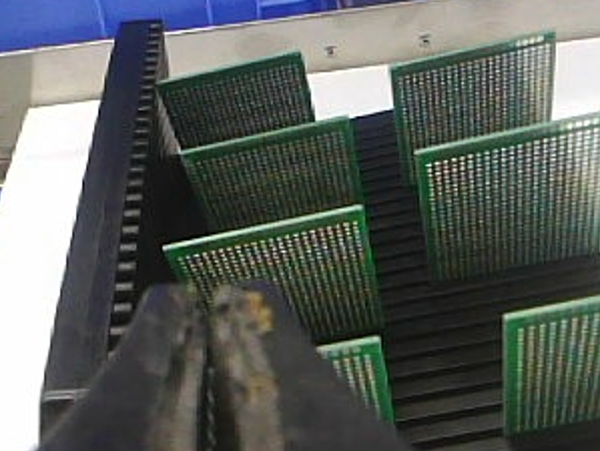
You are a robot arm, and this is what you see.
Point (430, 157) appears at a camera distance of 31.0 cm.
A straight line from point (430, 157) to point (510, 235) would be 5.9 cm long.
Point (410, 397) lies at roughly 32.3 cm from the camera.
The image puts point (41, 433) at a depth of 23.4 cm.
